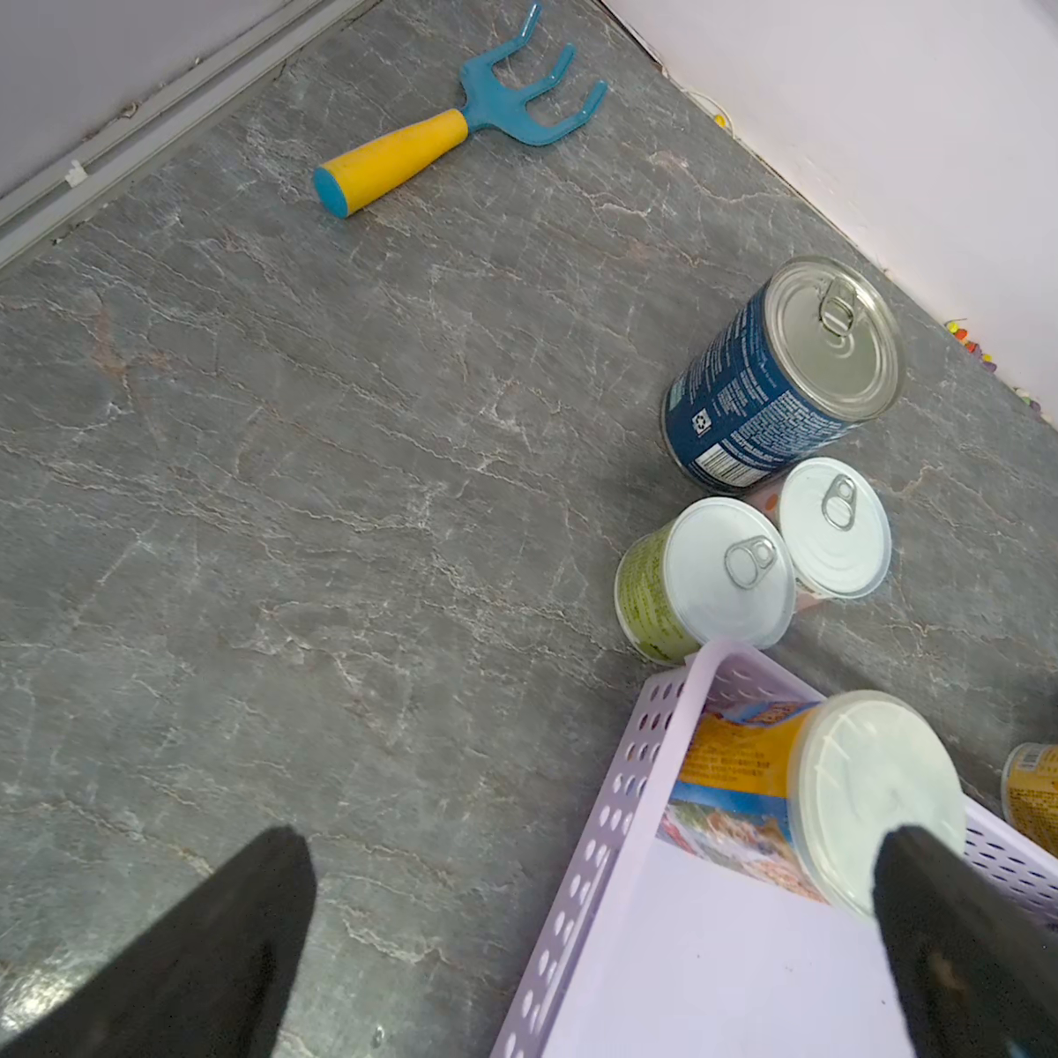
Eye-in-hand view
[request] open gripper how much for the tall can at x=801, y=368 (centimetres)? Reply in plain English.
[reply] To fit around the tall can at x=801, y=368, the fingers should spread 7.6 centimetres.
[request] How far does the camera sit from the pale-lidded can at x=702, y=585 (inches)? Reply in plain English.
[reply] The range from the camera to the pale-lidded can at x=702, y=585 is 11.3 inches.
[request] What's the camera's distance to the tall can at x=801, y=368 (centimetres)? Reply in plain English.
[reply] The range from the camera to the tall can at x=801, y=368 is 28.1 centimetres.
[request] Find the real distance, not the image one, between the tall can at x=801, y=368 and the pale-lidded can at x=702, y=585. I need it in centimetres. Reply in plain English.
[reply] The straight-line distance between the tall can at x=801, y=368 and the pale-lidded can at x=702, y=585 is 10.7 centimetres.
